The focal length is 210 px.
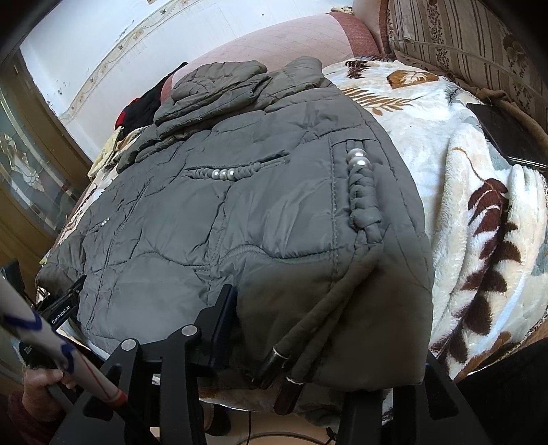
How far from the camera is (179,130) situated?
325 mm

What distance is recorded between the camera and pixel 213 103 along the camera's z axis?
291 mm

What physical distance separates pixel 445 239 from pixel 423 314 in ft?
0.209

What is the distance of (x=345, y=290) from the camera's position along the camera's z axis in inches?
2.40

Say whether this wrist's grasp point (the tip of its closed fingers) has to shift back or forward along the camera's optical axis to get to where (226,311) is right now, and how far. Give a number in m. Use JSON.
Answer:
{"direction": "back", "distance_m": 0.047}

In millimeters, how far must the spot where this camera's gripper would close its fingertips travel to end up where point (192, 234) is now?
70

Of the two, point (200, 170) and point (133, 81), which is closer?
point (200, 170)

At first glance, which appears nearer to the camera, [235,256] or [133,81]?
[235,256]

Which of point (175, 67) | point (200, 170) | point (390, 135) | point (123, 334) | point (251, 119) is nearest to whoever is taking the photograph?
point (123, 334)

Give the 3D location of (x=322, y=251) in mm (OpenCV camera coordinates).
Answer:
(19, 6, 77)

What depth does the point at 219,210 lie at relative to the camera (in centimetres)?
15.1

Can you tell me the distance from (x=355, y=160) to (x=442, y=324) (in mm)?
99

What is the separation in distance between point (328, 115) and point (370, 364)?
0.183 metres

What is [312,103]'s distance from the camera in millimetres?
191

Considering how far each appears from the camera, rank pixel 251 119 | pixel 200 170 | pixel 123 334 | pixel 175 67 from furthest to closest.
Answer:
pixel 175 67
pixel 251 119
pixel 200 170
pixel 123 334

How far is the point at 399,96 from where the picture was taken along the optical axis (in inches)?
8.79

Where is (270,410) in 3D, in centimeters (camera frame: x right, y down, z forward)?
(0.0, 11.1, 10.0)

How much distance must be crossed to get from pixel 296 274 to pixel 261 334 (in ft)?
0.089

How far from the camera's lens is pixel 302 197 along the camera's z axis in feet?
0.344

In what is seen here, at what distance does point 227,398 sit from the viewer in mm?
108

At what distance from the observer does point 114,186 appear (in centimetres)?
35.7

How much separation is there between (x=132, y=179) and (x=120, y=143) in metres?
0.713

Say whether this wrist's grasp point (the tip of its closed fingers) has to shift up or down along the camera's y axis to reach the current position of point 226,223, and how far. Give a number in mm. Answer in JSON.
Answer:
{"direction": "up", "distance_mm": 45}

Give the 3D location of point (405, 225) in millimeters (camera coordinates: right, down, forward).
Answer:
(51, -4, 67)

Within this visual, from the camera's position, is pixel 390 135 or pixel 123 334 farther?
pixel 390 135

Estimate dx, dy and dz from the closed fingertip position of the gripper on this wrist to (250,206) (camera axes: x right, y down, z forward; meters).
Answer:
(-0.014, -0.056, 0.006)

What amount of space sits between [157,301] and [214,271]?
45 mm
